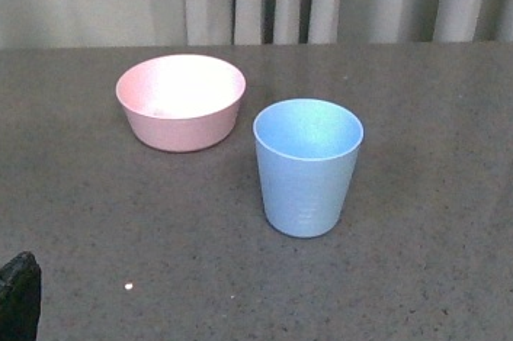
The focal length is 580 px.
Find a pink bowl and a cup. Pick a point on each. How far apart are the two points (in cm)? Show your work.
Pink bowl: pixel (179, 99), depth ~ 59.4 cm
Cup: pixel (308, 137), depth ~ 44.6 cm
Offset in the image plane ~ 11.9 cm
Depth offset = 59.4 - 44.6 = 14.8 cm
Distance = sqrt(offset in the image plane**2 + depth offset**2) = sqrt(11.9**2 + 14.8**2) = 19.0 cm
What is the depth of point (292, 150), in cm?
44.7
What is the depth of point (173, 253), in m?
0.42
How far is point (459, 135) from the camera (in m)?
0.55
